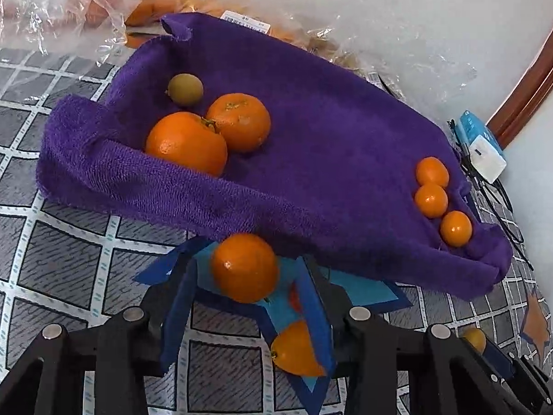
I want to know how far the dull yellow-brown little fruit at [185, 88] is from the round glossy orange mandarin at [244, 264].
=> 12.6 centimeters
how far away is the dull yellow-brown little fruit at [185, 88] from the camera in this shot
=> 18.2 centimeters
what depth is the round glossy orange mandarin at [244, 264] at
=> 11.8 centimeters
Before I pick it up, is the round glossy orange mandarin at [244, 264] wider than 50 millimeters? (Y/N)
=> N
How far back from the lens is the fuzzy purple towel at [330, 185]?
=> 19.8 centimeters
